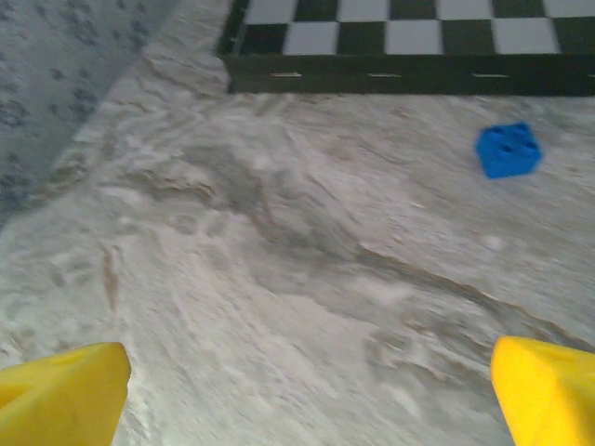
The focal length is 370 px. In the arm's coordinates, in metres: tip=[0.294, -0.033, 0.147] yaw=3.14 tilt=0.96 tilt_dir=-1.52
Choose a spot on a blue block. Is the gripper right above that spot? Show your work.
Blue block: pixel (509, 150)
Where the gripper would land: (325, 398)
Error right in the image ~ 0.130 m
Error up in the image ~ 0.150 m
Image right, in the arm's axes = (cos(yaw), sin(yaw)) = (cos(3.14), sin(3.14)) = (-1.000, 0.002)
Image up, in the arm's axes = (-sin(yaw), cos(yaw)) = (-0.002, -1.000)
Move = error right * image right + error up * image up = 0.130 * (-1.000, 0.002) + 0.150 * (-0.002, -1.000) = (-0.130, -0.150) m
Goal = tip + move = (0.294, -0.033) + (-0.130, -0.150) = (0.164, -0.183) m
Length of the move = sqrt((-0.130)**2 + (-0.150)**2) = 0.198 m
Lined up (within 0.02 m)? 0.198 >= 0.02, so no
